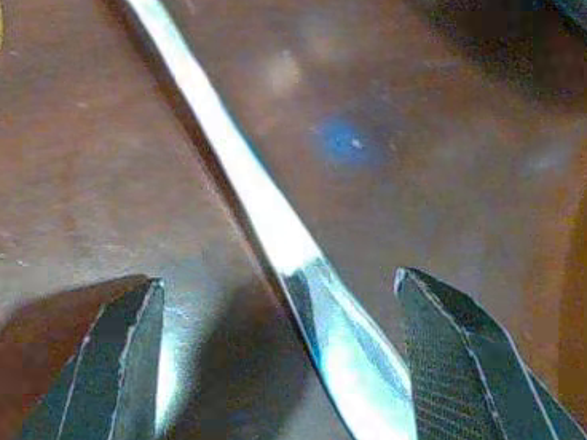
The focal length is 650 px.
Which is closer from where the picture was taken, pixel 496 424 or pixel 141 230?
pixel 496 424

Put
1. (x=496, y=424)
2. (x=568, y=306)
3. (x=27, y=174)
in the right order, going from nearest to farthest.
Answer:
(x=496, y=424)
(x=27, y=174)
(x=568, y=306)

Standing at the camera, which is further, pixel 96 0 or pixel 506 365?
pixel 96 0

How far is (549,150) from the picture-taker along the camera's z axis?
0.164 meters

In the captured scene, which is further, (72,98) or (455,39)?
(455,39)

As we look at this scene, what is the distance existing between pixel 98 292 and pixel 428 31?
0.097 m

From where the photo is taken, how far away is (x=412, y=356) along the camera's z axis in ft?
0.343

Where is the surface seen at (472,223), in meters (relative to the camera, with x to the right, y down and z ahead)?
(0.039, 0.001, 0.147)

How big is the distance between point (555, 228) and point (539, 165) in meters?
0.016

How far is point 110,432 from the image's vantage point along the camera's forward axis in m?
0.072

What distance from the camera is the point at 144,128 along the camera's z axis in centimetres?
11.5

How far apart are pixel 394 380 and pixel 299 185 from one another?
1.64 inches

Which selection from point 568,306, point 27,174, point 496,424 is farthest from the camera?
point 568,306

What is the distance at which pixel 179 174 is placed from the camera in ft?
0.385

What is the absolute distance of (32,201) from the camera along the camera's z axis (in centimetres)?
10.4

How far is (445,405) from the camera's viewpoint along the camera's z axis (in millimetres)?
88

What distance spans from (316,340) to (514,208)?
0.060 m

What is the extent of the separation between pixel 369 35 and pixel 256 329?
6.9cm

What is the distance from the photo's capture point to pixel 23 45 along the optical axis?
0.106 meters

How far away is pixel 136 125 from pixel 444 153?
2.77 inches

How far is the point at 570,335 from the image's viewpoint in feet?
0.505

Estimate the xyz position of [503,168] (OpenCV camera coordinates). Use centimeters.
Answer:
(4.8, -1.2, 15.5)

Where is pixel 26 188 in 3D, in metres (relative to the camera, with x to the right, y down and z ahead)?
(-0.044, -0.005, 0.104)
